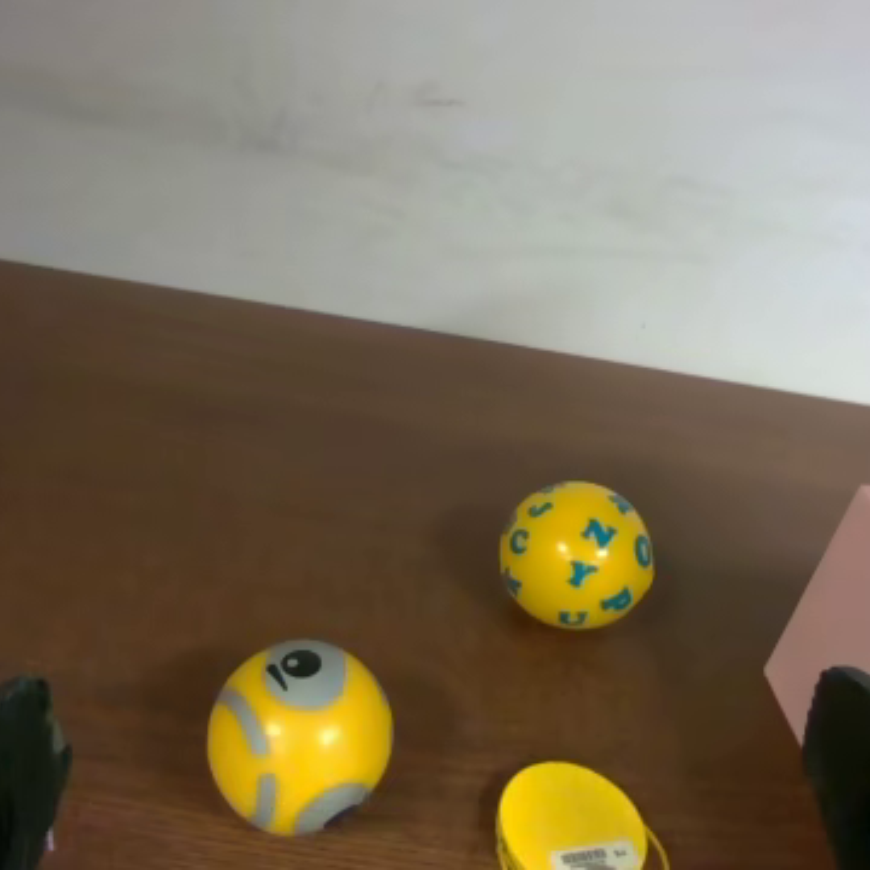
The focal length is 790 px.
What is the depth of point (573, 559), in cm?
31.9
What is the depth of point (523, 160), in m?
0.56
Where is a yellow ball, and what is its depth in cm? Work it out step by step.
Pixel: (303, 711)
Opposite edges: (221, 787), (376, 684)
Size in pixels = √((376 − 221)² + (787 − 684)²) = 186 px
Actual size ≈ 5.5 cm
Distance from the camera = focal length × actual size / size in pixels = 790 × 5.5 / 186 = 23.4 cm
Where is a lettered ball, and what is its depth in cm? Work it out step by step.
Pixel: (576, 552)
Opposite edges: (501, 555), (651, 555)
Size in pixels = 651 − 501 = 150 px
Actual size ≈ 6.3 cm
Distance from the camera = focal length × actual size / size in pixels = 790 × 6.3 / 150 = 33.2 cm
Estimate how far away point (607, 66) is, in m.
0.53
